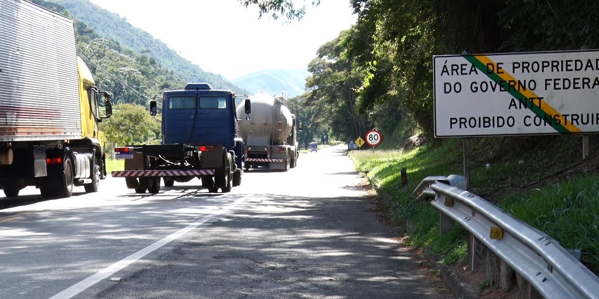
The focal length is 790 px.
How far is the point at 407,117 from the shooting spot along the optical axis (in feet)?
182

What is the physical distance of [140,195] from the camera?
2012 cm

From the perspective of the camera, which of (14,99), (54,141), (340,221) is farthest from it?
(54,141)

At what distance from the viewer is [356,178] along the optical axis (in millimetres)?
31428

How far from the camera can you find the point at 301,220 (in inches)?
524

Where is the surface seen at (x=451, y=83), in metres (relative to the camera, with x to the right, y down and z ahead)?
(1.63, -0.71, 8.53)

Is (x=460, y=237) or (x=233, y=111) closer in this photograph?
(x=460, y=237)

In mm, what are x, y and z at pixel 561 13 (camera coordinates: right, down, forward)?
(3964, -2060, 11951)

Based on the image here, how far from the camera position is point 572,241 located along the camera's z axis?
5.32 metres

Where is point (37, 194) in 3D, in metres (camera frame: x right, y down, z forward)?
(-6.90, 1.19, 20.95)

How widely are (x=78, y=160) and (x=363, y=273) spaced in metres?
14.0

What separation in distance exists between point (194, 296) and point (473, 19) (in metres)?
10.9

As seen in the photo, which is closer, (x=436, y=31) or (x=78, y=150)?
(x=436, y=31)

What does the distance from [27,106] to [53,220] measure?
463 cm

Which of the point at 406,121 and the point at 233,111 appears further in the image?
the point at 406,121

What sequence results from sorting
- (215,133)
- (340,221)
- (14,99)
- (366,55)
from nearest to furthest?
1. (340,221)
2. (14,99)
3. (215,133)
4. (366,55)

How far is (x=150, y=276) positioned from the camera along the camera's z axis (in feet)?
24.8

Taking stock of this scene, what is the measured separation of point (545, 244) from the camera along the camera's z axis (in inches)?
175

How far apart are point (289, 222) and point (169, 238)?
2.79 meters

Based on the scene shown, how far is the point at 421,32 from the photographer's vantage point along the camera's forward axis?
19181 mm

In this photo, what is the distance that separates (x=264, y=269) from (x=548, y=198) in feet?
9.53

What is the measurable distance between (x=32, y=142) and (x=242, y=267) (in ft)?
36.2

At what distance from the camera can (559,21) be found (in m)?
11.9
